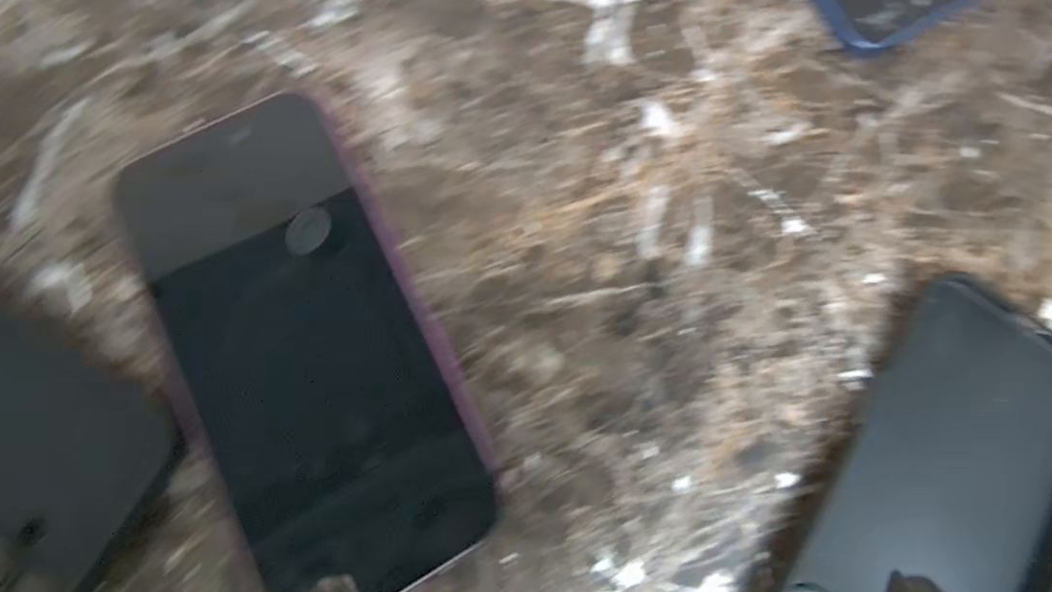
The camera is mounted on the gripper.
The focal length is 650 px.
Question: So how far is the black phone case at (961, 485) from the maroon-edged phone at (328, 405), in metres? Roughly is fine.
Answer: 0.20 metres

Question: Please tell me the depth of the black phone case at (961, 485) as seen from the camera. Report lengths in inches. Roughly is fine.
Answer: 8 inches

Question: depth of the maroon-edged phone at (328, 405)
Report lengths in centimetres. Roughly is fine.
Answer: 19 centimetres

